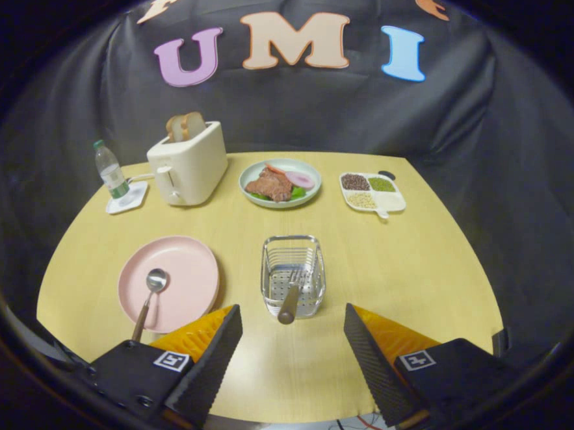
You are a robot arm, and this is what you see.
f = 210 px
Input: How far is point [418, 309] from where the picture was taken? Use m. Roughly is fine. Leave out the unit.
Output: 0.28
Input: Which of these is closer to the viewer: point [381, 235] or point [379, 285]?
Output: point [379, 285]
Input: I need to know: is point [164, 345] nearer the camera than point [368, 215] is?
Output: Yes.
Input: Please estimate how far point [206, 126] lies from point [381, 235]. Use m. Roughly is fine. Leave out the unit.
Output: 0.54
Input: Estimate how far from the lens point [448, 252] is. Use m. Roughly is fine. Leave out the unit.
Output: 0.37
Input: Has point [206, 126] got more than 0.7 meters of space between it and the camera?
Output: No.
